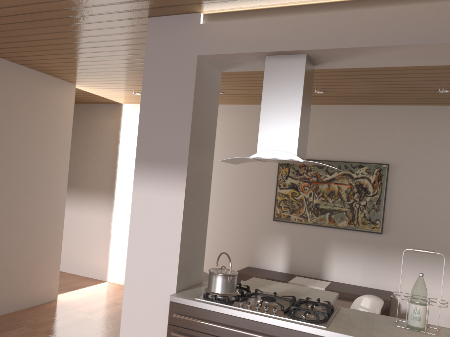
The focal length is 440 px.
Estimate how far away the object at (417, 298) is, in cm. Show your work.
Edges: (421, 273), (415, 330)
Physical span ≈ 32.5 cm
Span in pixels = √((421 - 415)² + (330 - 273)²) = 57 px
Depth = focal length × physical span / span in pixels = 440 × 32.5 / 57 = 250.9 cm
